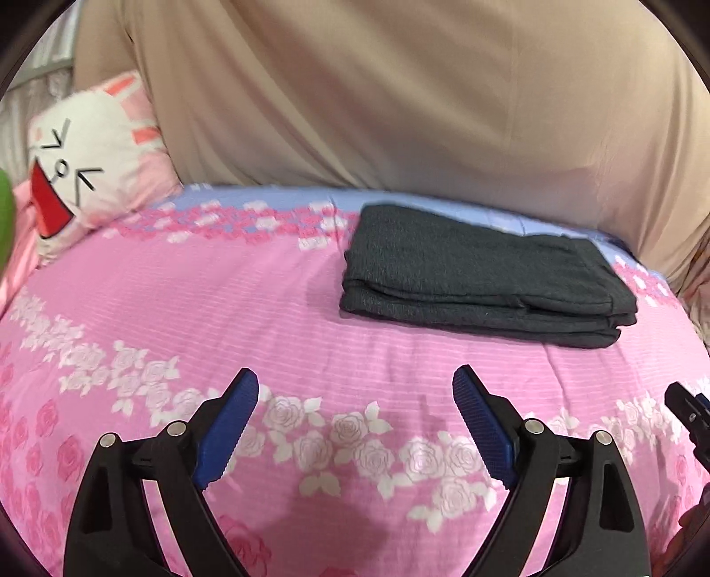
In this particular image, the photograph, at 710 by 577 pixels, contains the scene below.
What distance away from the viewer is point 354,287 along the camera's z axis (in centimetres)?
20.4

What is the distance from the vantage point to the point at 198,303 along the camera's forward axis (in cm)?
21.6

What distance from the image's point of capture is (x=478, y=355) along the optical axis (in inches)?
7.57

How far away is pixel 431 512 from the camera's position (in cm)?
10.8

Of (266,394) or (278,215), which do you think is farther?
(278,215)

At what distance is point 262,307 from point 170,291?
10.6cm

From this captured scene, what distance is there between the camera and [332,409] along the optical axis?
0.510 feet

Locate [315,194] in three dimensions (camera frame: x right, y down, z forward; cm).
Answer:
(-6.7, -17.1, 42.4)

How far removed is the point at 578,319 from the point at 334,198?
0.37 metres

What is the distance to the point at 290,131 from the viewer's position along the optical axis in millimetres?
365

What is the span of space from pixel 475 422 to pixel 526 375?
0.12 metres

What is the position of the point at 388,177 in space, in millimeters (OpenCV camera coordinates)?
(51, -197, 414)

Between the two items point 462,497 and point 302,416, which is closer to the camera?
point 462,497

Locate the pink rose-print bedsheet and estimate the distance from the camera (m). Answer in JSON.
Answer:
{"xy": [222, 311], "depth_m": 0.212}

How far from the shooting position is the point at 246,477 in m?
0.12

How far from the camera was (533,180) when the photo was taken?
1.109 ft

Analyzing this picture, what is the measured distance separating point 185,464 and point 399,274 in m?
0.18
